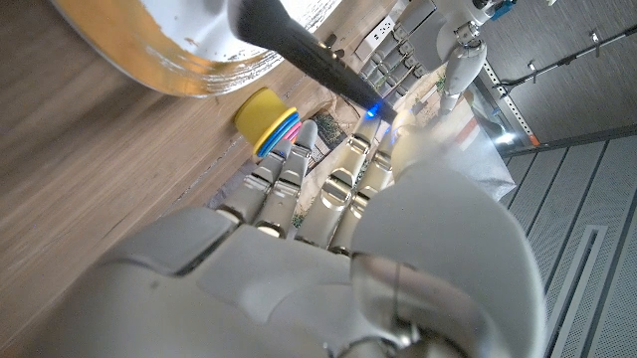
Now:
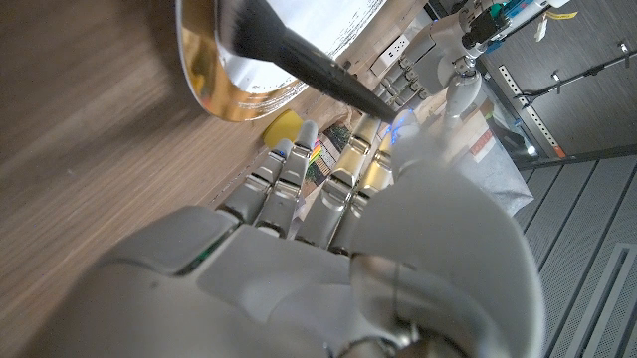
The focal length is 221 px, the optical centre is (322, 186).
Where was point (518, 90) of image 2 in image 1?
[496, 80]
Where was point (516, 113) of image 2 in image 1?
[494, 103]
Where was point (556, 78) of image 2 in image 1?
[532, 67]
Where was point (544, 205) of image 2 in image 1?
[522, 190]
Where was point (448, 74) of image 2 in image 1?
[449, 45]
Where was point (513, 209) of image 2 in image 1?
[497, 196]
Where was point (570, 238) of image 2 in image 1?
[545, 222]
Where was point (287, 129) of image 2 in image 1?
[264, 112]
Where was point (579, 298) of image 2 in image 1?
[554, 279]
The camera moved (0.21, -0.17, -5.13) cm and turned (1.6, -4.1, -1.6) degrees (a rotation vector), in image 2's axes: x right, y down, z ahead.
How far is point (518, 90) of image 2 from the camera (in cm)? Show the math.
Same point in image 1: (496, 80)
Lens distortion: small, but non-square pixels can throw off triangulation
Estimated depth ≈ 172.7 cm
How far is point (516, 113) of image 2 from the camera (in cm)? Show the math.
Same point in image 1: (494, 103)
Lens distortion: small
Without the rotation = (494, 103) rotated by (-1.6, 4.1, 1.6) degrees = (521, 110)
Disparity in x = 521 − 516 = 5 px, too small to triangulate
Estimated depth ≈ 184.1 cm
